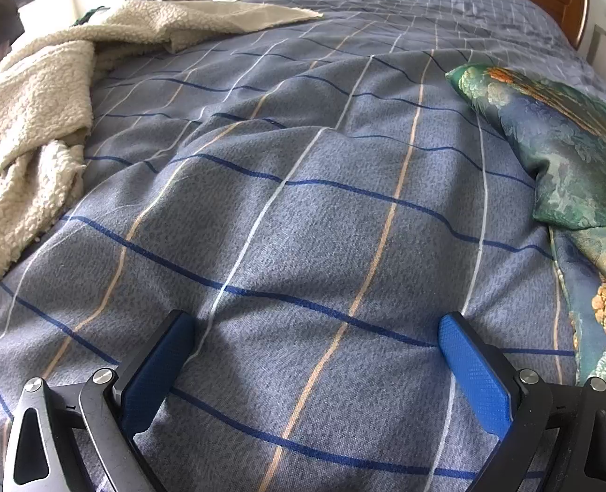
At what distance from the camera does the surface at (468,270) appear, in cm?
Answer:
10.0 centimetres
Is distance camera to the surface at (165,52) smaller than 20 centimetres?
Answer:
no
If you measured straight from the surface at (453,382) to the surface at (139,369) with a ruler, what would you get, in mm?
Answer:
98 millimetres
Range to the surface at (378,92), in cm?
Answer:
16.8 centimetres
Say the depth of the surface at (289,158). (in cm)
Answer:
12.9 centimetres
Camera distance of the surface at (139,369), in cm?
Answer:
6.7 centimetres
